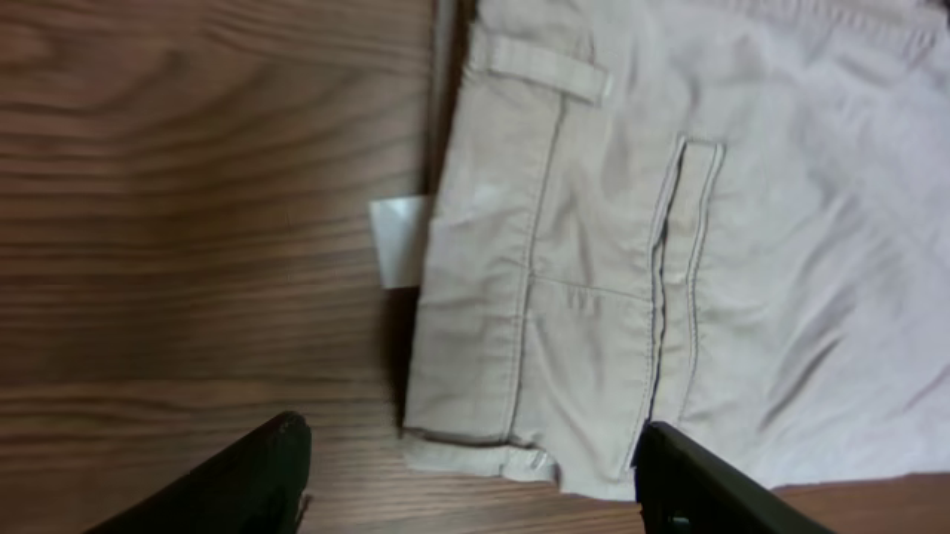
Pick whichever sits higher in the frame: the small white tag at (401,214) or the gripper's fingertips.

the small white tag at (401,214)

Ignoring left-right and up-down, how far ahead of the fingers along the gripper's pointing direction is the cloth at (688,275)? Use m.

0.105 m

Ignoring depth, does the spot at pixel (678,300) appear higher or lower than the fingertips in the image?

higher

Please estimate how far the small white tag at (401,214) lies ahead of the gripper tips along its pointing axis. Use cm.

11.6 cm

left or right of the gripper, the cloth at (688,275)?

right

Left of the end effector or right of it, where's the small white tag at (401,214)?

left

